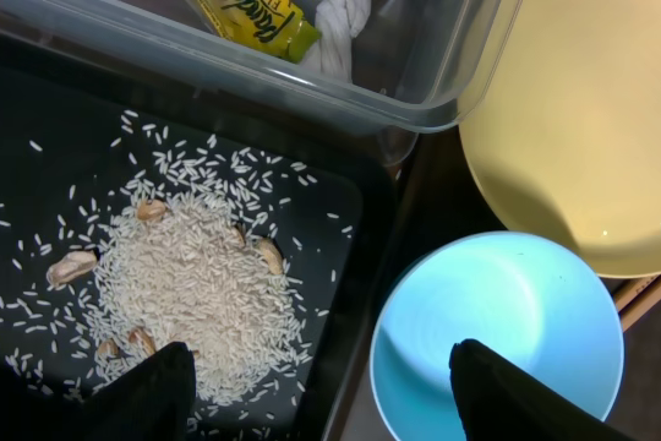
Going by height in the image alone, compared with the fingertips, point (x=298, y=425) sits lower.
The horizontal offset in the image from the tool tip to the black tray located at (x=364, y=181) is 25 millimeters to the right.
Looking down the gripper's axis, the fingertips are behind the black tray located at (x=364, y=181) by 138 millimeters.
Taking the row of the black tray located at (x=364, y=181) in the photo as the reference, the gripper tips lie below it.
